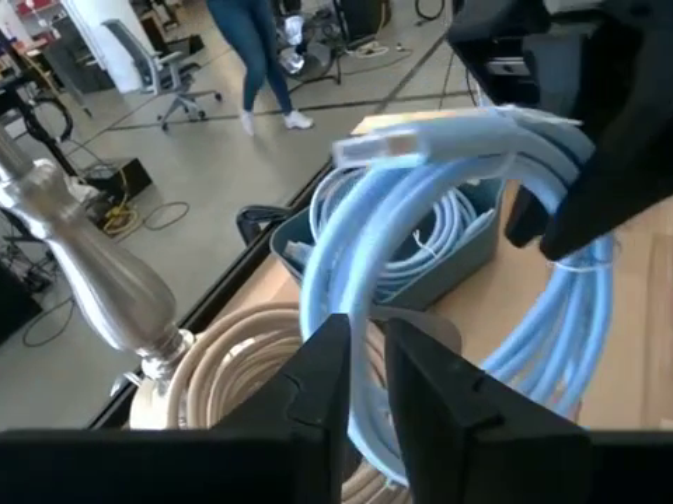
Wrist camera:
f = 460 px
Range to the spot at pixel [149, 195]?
10.7 feet

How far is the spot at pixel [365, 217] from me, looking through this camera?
0.4 feet

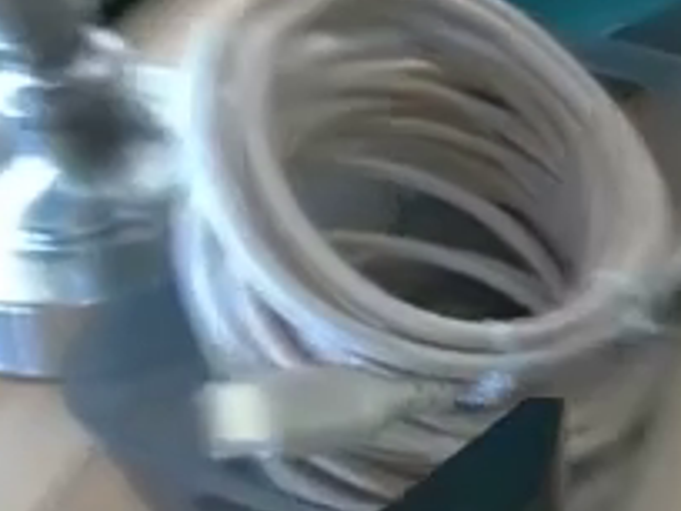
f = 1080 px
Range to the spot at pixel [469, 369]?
0.8 feet

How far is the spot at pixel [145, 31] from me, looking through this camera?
1.7 feet

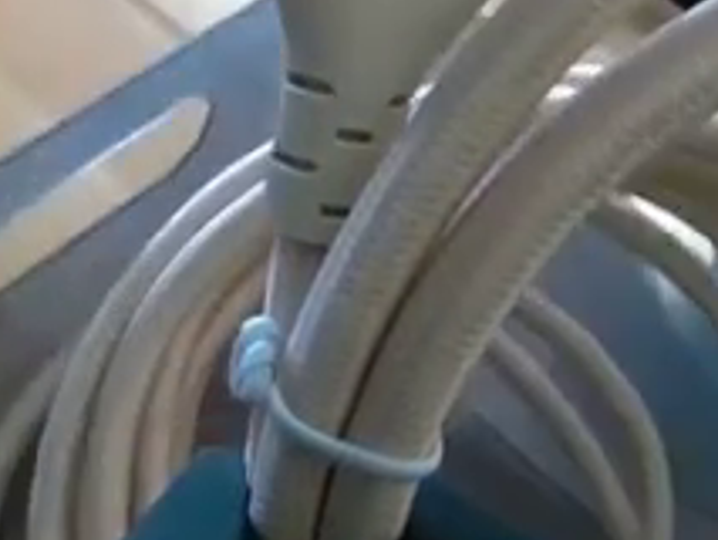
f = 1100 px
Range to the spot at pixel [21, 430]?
0.7 feet

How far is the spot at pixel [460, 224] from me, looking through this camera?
0.3 feet

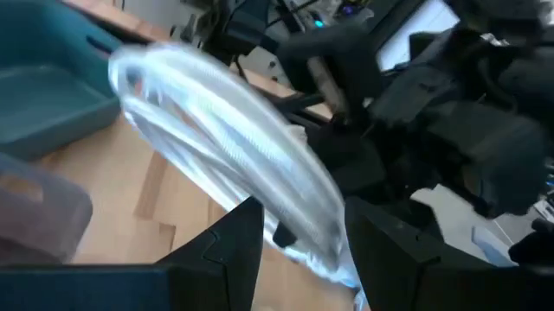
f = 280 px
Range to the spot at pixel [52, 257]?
0.7 feet

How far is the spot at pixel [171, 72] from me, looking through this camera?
0.4 feet

